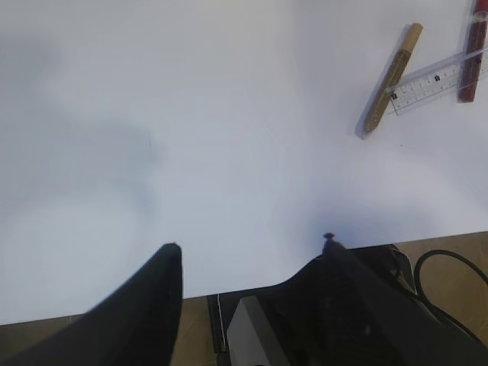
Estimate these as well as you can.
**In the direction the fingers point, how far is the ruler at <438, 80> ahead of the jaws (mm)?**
301 mm.

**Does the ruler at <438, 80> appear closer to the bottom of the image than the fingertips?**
No.

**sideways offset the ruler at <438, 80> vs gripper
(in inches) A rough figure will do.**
Right: 8 in.

